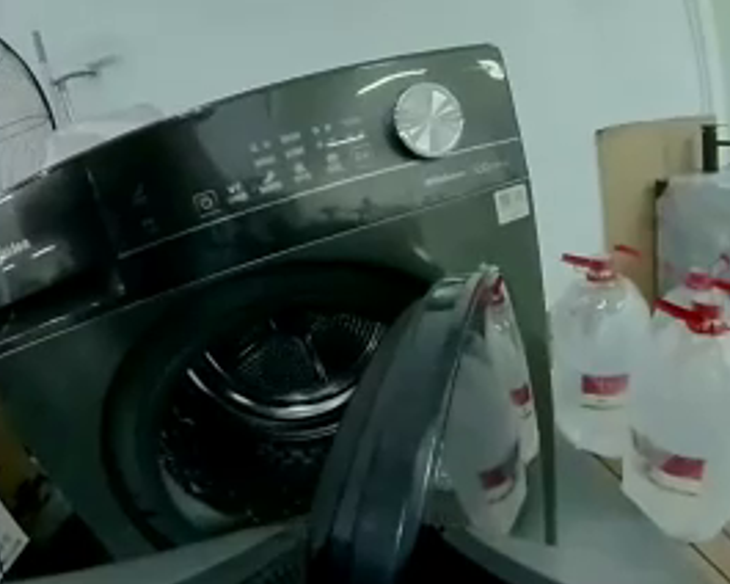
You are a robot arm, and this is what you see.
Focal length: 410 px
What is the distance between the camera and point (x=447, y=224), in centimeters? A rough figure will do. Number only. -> 38
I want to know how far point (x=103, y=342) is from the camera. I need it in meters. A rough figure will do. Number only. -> 0.34
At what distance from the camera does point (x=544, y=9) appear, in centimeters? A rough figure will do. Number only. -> 106
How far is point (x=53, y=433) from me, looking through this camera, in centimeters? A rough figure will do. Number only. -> 35
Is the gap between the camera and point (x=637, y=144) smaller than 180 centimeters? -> yes
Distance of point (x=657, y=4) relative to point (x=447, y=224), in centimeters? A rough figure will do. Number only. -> 151
